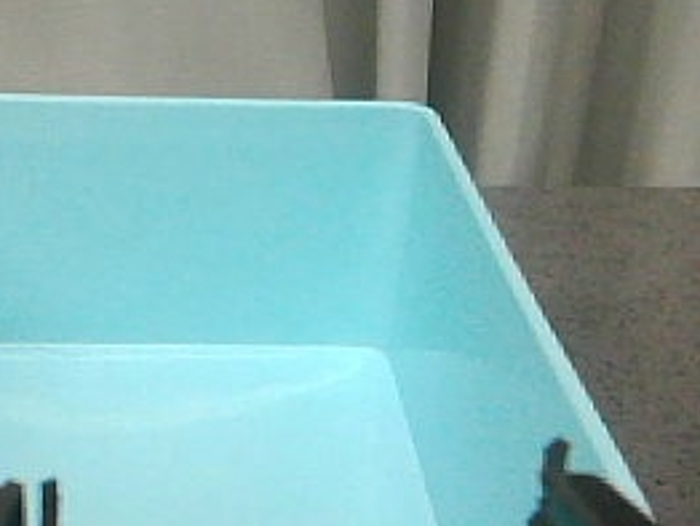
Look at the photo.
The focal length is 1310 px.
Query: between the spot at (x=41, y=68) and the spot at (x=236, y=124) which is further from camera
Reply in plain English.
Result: Farther: the spot at (x=41, y=68)
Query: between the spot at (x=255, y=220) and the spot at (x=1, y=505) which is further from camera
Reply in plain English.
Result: Farther: the spot at (x=255, y=220)
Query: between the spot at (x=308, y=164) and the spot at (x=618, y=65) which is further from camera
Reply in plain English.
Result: Farther: the spot at (x=618, y=65)
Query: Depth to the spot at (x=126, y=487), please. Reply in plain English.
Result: I'd say 16.7 inches.
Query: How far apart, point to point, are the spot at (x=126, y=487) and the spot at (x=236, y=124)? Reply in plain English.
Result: It's about 5.3 inches.
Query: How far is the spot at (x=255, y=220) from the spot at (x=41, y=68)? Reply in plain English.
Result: roughly 8.4 inches
